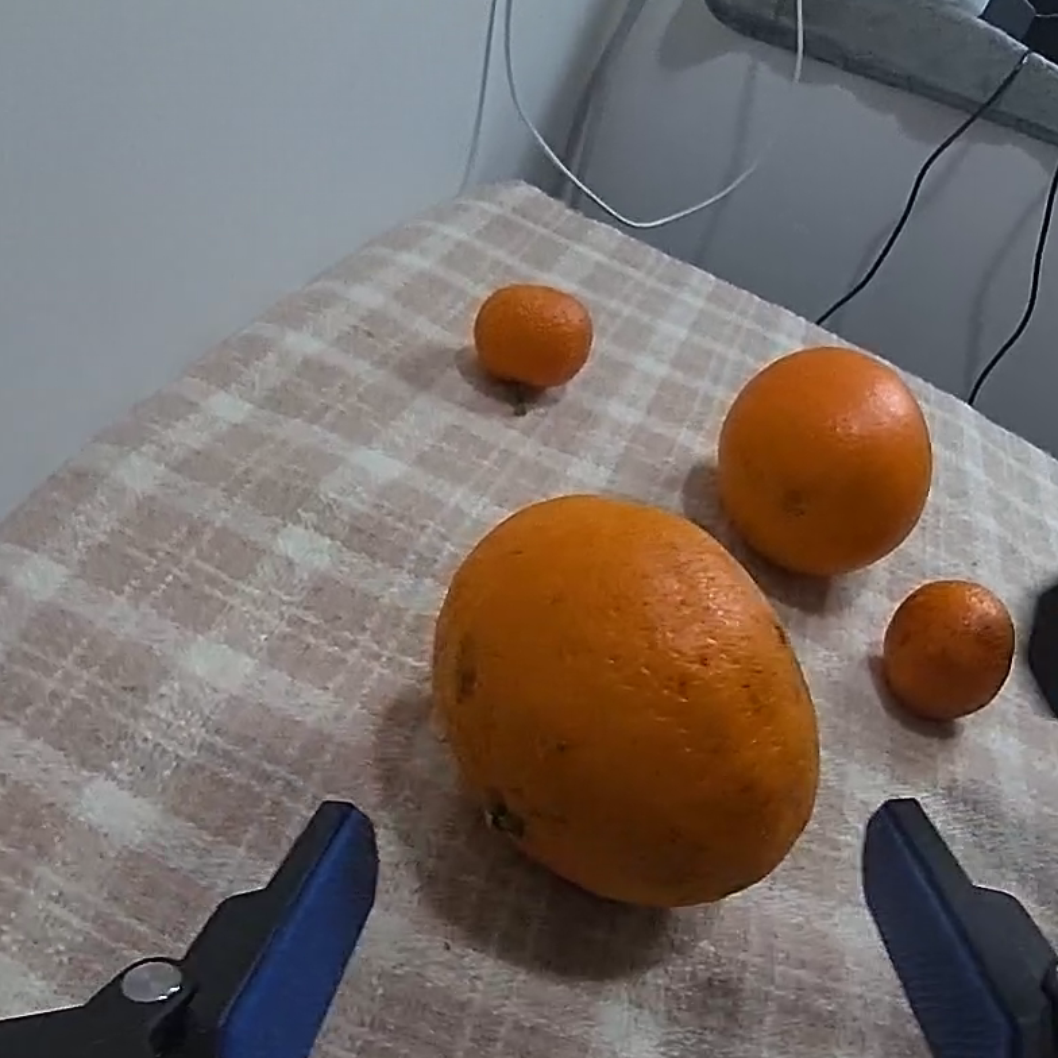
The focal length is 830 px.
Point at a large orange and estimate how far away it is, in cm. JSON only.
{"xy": [621, 694], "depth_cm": 11.3}
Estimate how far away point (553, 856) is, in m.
0.125
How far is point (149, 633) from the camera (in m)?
0.154
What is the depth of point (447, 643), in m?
0.126
